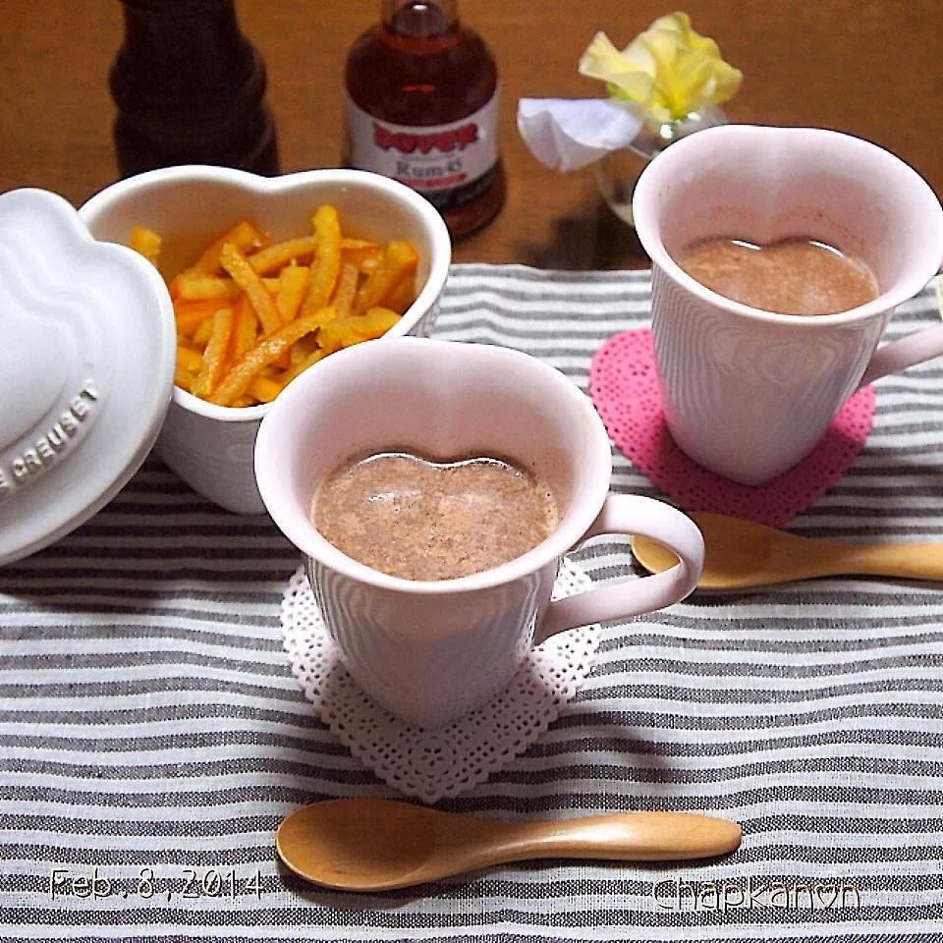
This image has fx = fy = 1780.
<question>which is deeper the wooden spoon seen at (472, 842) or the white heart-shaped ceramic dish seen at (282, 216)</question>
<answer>the white heart-shaped ceramic dish</answer>
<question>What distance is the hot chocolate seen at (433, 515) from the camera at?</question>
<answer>approx. 50.5 cm</answer>
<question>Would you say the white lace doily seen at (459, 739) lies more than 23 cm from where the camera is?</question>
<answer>yes</answer>
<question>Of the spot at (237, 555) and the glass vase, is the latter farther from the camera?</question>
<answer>yes</answer>
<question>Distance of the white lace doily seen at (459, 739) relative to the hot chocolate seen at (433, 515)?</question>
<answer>approx. 6.9 cm</answer>
